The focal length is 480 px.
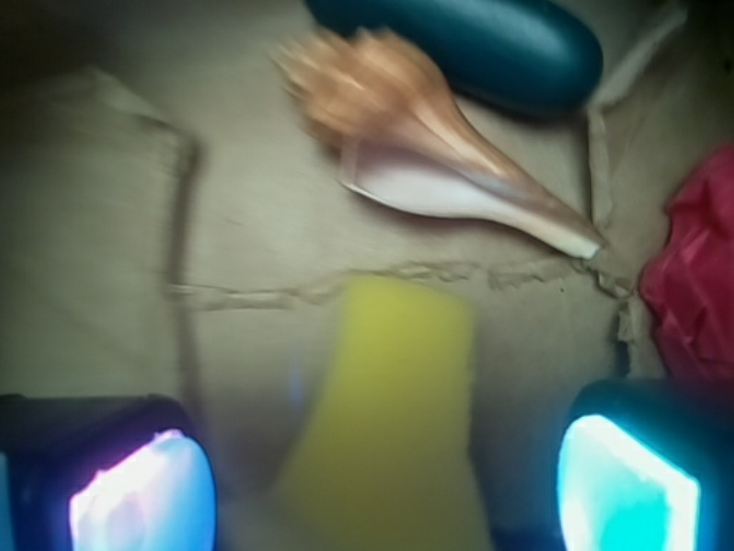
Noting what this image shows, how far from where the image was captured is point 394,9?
0.106m

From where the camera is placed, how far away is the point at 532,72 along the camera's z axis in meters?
0.106

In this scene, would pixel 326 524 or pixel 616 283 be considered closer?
pixel 326 524

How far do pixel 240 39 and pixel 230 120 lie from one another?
0.022 m

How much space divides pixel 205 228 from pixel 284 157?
27mm

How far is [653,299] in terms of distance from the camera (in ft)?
0.366

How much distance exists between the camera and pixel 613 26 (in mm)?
120

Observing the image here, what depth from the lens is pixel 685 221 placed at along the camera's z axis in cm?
10.9

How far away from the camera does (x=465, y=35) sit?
0.347ft

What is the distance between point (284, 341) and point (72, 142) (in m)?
0.074

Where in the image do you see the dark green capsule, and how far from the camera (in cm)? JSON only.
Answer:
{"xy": [453, 20], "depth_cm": 10.5}

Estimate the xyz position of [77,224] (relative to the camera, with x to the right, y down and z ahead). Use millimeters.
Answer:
(-74, -13, 118)

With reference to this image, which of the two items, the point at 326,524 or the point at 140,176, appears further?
the point at 140,176

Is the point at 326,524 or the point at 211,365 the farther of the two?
the point at 211,365

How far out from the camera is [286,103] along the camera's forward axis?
0.397ft

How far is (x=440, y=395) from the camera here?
0.304 ft

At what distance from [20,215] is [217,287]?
5.5 cm

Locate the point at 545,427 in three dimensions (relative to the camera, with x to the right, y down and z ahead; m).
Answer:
(0.045, 0.039, 0.120)
